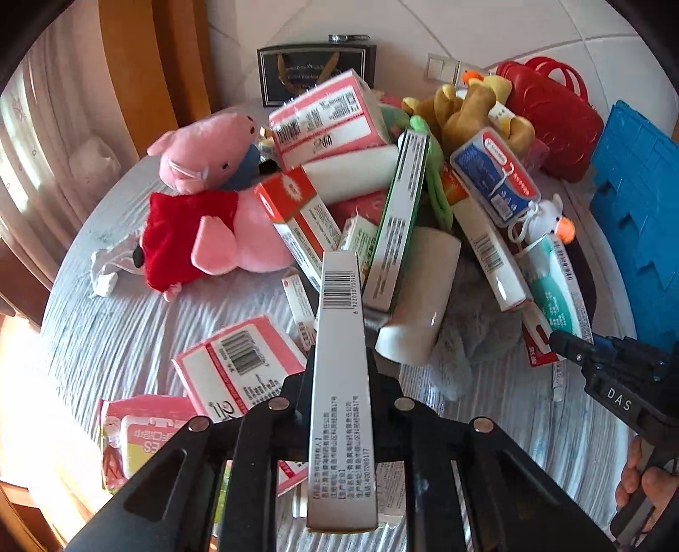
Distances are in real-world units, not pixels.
The segment joining the spot at column 506, row 328 and the spot at column 183, row 172 has a length of 316 mm.
Taking the spot at column 183, row 172 as the reference, the spot at column 211, row 92 is farther away by 365 mm.
Measured from the camera, the spot at column 269, row 228 is 222 mm away.
The distance of the spot at column 433, row 150 from the spot at column 152, row 427 is about 333 mm.
The spot at column 152, row 427 appears at a camera distance of 152 mm.
In camera coordinates, the spot at column 318, row 456 has a depth of 57 mm.
